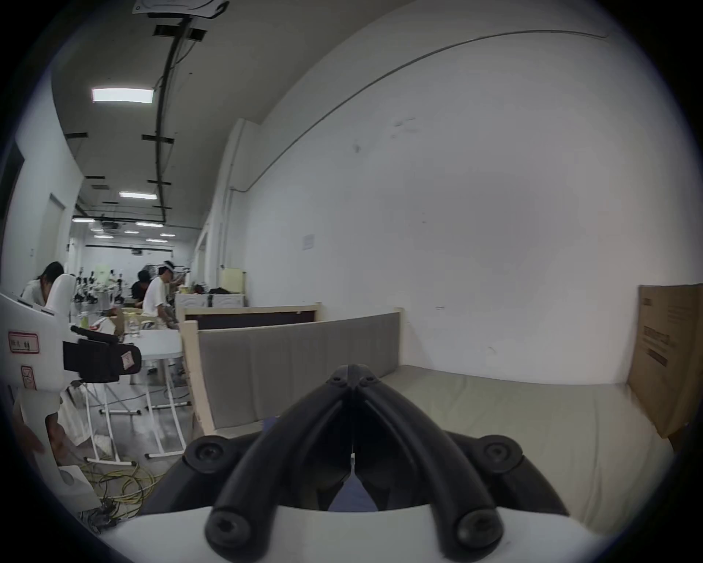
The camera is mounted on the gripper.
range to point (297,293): 7.6 feet
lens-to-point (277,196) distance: 9.4 feet
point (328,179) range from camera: 6.5 feet
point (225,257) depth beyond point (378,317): 10.1 feet
